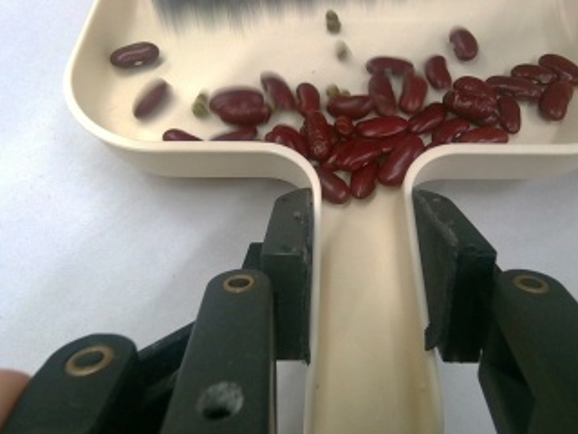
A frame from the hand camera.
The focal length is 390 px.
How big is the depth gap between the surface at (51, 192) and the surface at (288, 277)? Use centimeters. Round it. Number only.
7
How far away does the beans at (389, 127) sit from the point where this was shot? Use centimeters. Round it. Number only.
11
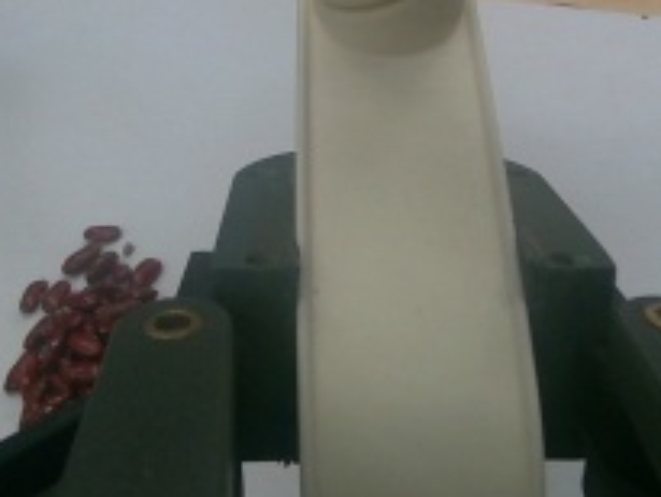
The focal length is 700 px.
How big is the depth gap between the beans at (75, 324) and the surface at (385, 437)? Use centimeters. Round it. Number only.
18
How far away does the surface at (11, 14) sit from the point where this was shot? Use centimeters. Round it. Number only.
46
